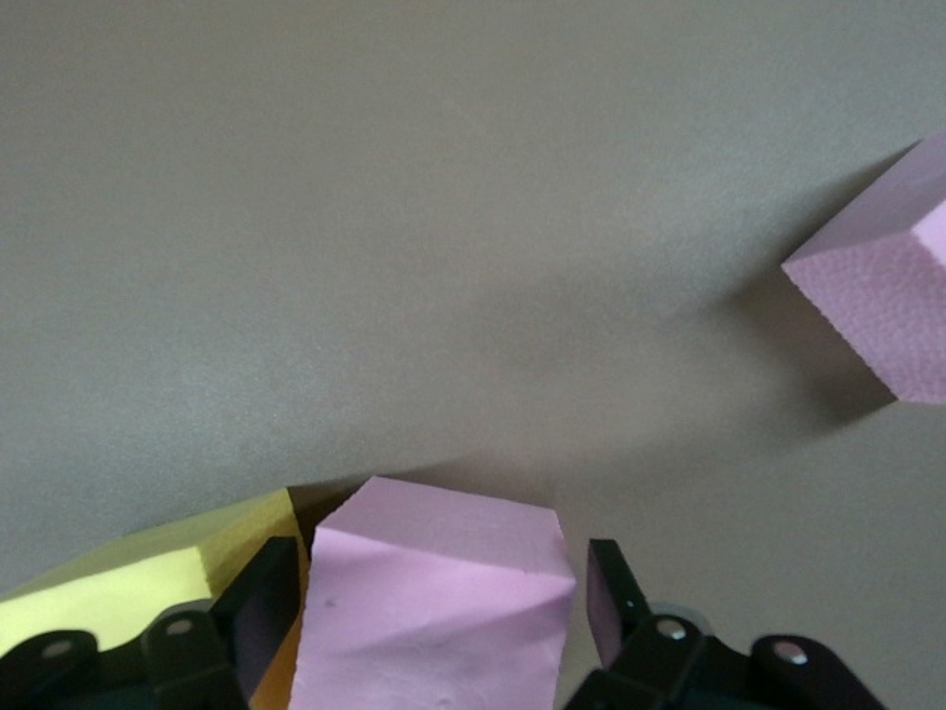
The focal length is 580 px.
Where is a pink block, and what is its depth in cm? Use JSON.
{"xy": [438, 605], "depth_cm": 13.4}
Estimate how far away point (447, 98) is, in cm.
19.1
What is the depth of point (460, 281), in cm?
19.2
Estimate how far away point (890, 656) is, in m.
0.190
